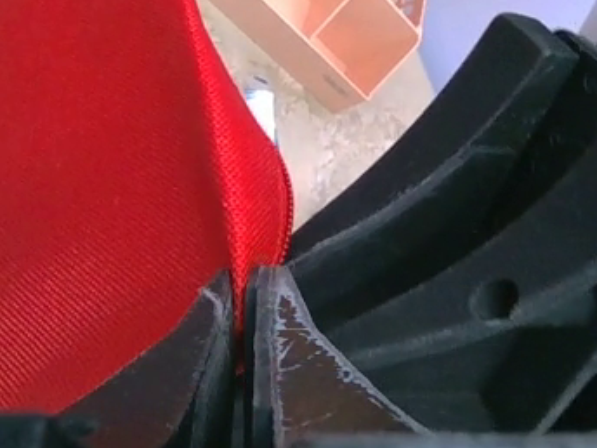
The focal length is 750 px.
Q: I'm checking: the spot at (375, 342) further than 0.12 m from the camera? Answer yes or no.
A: yes
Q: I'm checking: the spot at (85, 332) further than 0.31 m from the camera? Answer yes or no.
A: no
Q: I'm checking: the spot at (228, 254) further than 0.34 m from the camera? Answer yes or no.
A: no
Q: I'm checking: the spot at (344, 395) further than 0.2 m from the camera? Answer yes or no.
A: no
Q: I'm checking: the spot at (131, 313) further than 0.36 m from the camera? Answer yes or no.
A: no
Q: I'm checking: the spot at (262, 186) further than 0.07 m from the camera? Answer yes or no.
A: yes
